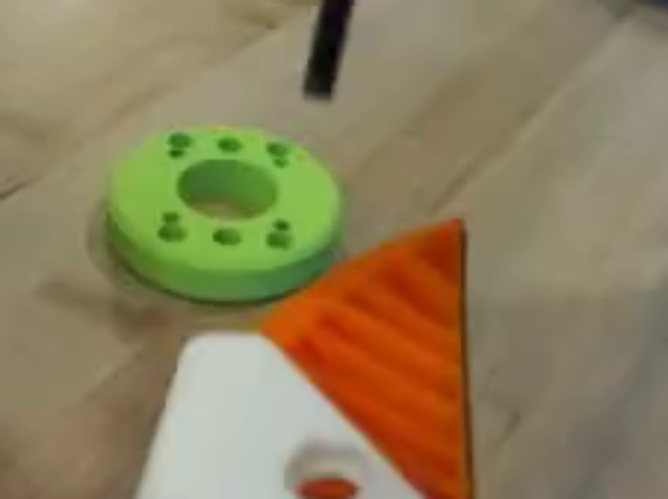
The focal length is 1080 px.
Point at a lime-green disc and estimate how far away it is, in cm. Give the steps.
Position in the image: (226, 196)
Endpoints: (107, 215), (338, 215)
Size in pixels = 338 − 107 = 231 px
Physical size ≈ 8.3 cm
Depth = focal length × physical size ÷ size in pixels = 1080 × 8.3 ÷ 231 = 38.8 cm
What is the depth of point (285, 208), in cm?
40.6
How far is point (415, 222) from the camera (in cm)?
44.8
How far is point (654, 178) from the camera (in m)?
0.514
